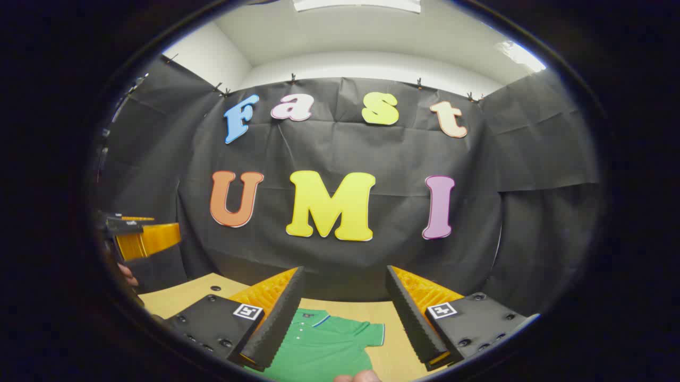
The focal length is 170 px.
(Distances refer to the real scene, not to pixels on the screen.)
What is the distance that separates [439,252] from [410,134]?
65.0cm

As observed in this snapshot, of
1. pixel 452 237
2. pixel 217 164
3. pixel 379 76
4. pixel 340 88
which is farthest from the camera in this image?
pixel 379 76

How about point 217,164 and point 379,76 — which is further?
point 379,76

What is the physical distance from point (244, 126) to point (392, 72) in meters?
1.167

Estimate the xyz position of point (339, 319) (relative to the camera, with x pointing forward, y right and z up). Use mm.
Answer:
(460, -6, -507)

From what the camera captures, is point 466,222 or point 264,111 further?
point 264,111

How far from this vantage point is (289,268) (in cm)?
63.8

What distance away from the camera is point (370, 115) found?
2.527 ft

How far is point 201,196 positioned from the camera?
0.674 meters

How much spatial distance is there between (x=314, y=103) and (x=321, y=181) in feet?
1.614

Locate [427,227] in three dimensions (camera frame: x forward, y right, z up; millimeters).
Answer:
(654, 369, -158)

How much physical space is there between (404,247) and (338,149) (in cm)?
55.9

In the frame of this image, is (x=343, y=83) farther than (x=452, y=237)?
Yes

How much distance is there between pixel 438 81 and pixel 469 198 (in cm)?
111.5

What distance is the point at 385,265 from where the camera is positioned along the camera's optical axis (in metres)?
0.642

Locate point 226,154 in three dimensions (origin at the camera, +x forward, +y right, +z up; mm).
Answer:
(719, -596, 240)

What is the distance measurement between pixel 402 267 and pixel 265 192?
0.695 meters

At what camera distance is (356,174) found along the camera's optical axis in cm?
70.9

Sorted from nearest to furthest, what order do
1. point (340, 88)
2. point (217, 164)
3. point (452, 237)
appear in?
point (452, 237), point (217, 164), point (340, 88)

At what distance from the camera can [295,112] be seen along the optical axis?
0.756 metres

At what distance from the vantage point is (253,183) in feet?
2.290

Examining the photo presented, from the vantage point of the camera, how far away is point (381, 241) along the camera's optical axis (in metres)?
0.655

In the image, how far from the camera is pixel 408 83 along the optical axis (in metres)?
0.810
